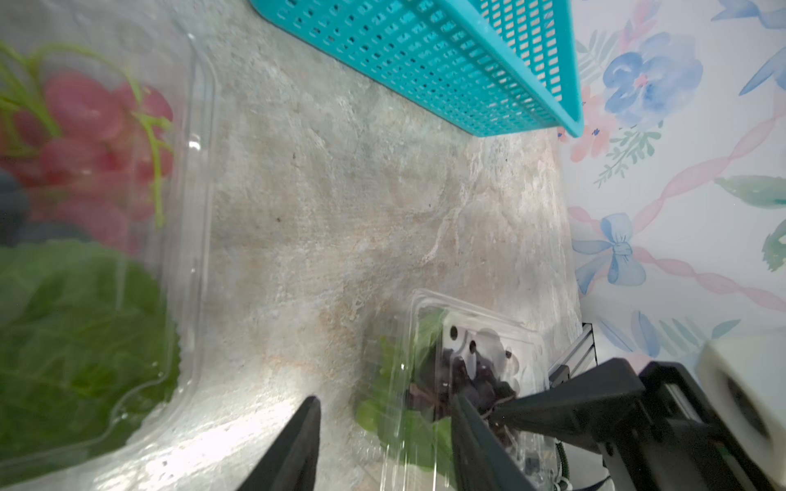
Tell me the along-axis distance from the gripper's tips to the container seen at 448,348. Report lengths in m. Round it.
The approach-axis offset between the TCP and the container seen at 448,348 is 0.06 metres.
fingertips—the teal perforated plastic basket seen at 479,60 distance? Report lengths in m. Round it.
Measured at the fingertips, my distance to the teal perforated plastic basket is 0.21 metres.
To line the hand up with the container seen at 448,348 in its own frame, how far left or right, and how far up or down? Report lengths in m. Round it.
Aligning the claw with the container seen at 448,348 in the end effector's frame takes 0.04 metres right and 0.03 metres down.
